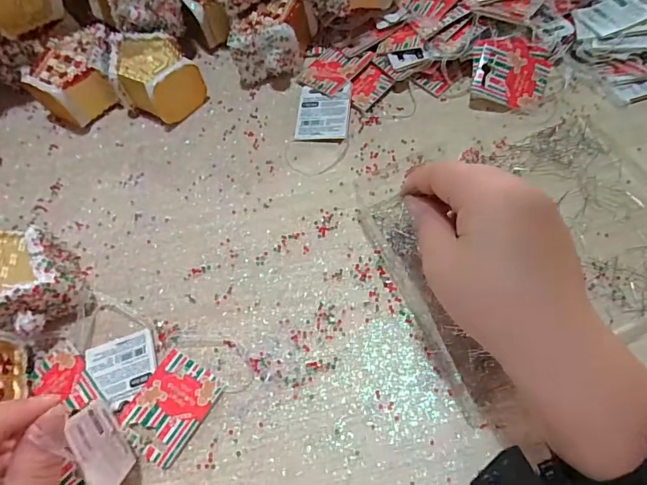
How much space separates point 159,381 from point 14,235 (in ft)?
0.474

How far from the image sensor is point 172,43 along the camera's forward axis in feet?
1.335

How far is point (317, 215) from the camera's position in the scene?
0.356 m

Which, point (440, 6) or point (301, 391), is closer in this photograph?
point (301, 391)

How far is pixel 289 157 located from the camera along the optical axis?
38.5 cm

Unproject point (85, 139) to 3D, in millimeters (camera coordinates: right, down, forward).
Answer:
(-210, -92, 422)

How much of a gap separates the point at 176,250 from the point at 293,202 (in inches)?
3.78

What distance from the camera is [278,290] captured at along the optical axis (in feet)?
1.085

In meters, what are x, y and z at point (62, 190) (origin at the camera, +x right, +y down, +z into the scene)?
(-0.216, -0.043, 0.397)

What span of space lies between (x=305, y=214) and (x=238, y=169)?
2.91 inches

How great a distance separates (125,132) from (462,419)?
36.1 centimetres

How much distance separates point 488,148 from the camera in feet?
1.190

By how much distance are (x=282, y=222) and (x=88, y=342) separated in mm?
159

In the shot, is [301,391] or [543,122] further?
[543,122]

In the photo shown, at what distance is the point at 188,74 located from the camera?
39.3 cm

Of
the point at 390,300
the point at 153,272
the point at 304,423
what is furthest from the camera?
the point at 153,272

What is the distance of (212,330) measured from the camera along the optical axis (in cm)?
32.3

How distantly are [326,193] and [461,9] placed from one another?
0.193m

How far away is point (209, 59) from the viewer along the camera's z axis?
451 mm

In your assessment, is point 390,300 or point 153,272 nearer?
point 390,300

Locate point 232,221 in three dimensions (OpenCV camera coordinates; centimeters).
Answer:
(-7.0, -1.7, 36.2)

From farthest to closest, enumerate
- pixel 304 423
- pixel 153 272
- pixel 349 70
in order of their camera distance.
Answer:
pixel 349 70 → pixel 153 272 → pixel 304 423

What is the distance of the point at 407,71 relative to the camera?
0.391m
